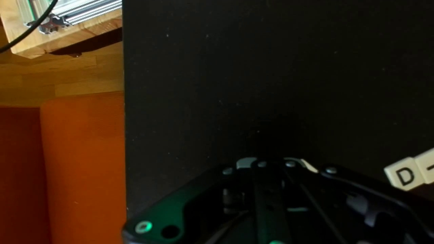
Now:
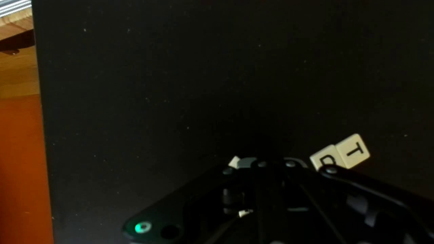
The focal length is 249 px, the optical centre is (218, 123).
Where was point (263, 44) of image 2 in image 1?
[340, 51]
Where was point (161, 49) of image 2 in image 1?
[237, 54]
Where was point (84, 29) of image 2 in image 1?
[167, 35]
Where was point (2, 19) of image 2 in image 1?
[78, 25]
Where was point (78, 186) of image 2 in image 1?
[151, 181]
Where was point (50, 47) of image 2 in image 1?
[135, 51]
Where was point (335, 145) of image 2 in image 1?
[413, 157]
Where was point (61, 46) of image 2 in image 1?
[145, 50]
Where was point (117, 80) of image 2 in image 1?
[194, 82]
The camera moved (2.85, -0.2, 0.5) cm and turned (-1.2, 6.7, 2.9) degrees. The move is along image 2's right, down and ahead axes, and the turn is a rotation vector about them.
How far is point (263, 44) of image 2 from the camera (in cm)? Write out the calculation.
In image 1: (340, 51)
Lens distortion: small
Without the rotation = (340, 51) rotated by (1.2, -6.7, -2.9) degrees = (303, 44)
Shift in x = 303 - 263 = 40 px
Pixels from centre = 303 - 218 = 85 px
Depth = (focal length · move right - pixels from centre · move ahead) / shift = (249 · 2.85 - 85 · 0.5) / 40 = (709.65 - 42.5) / 40 = 667.15 / 40 = 16.7 cm
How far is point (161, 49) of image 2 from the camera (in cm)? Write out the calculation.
In image 1: (237, 54)
Lens distortion: small
Without the rotation = (237, 54) rotated by (1.2, -6.7, -2.9) degrees = (204, 48)
Shift in x = 204 - 161 = 43 px
Pixels from centre = 204 - 218 = -14 px
Depth = (focal length · move right - pixels from centre · move ahead) / shift = (249 · 2.85 - (-14) · 0.5) / 43 = (709.65 - (-7)) / 43 = 716.65 / 43 = 16.7 cm
